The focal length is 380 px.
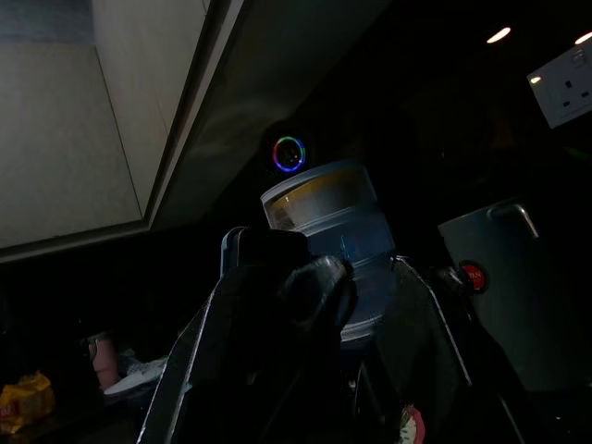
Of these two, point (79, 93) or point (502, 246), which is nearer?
point (502, 246)

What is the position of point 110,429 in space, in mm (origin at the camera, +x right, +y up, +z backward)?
(-432, -509, -863)

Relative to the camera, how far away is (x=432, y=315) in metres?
0.08

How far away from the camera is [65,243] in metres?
1.12

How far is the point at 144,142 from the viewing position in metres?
0.90

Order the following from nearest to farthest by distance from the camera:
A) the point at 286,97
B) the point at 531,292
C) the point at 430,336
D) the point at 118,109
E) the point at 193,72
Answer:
the point at 430,336
the point at 531,292
the point at 193,72
the point at 286,97
the point at 118,109

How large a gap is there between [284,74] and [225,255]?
499 mm

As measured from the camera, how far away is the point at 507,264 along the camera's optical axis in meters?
0.46

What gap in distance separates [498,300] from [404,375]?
1.475 feet

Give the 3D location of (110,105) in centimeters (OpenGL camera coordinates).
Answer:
(-59.1, 33.8, -119.0)

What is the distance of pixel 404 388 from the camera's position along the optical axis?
8.4 centimetres

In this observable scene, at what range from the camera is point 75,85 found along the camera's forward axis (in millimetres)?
1160

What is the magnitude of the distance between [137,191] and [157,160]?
406 mm

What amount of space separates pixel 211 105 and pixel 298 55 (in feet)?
0.52

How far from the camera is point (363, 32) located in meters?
0.57

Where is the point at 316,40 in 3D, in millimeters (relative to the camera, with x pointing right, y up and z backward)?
(29, 242, -527)

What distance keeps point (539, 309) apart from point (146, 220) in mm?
1082

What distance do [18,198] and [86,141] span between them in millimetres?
250

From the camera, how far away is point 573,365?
43.0 cm

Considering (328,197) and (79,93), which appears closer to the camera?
(328,197)

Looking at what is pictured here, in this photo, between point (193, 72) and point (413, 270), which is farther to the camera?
point (193, 72)

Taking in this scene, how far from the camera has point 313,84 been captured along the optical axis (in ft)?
2.21

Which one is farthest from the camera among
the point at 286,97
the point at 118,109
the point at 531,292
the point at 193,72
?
the point at 118,109
